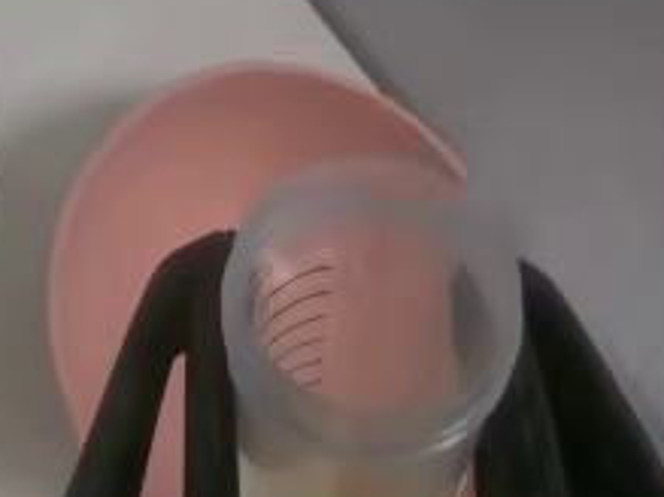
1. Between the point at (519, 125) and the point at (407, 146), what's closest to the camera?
the point at (407, 146)
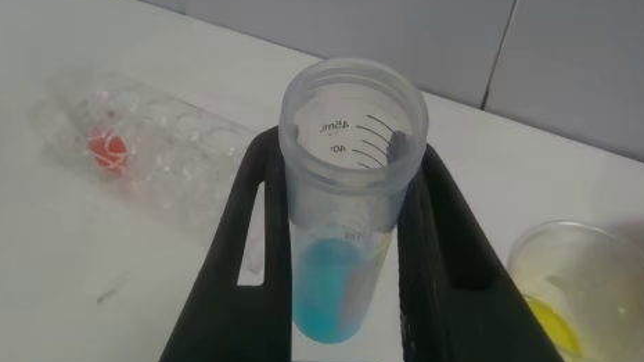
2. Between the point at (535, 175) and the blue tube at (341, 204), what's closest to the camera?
the blue tube at (341, 204)
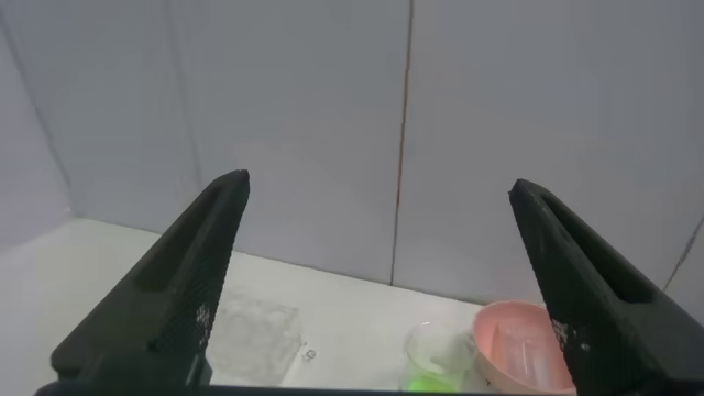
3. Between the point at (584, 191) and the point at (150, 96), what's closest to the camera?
the point at (584, 191)
